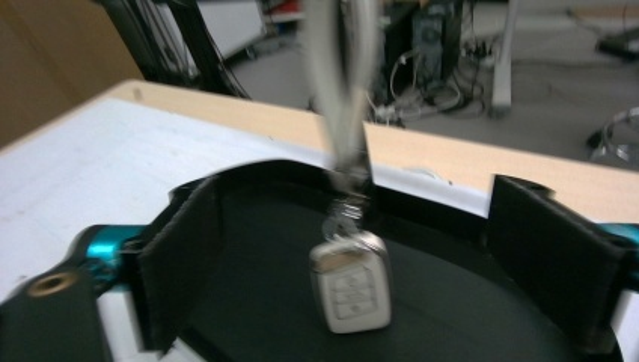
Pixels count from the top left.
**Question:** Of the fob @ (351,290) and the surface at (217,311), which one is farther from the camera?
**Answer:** surface at (217,311)

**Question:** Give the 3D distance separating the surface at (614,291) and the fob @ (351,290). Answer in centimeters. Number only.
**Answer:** 12.8

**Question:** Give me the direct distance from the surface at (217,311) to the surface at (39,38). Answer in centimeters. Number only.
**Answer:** 196.5

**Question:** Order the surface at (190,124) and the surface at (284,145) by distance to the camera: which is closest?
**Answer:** surface at (284,145)

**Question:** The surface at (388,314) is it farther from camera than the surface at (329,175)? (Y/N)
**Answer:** N

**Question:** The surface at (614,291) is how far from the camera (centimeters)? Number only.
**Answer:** 6.1

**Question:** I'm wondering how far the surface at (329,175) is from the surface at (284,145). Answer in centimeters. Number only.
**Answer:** 11.0

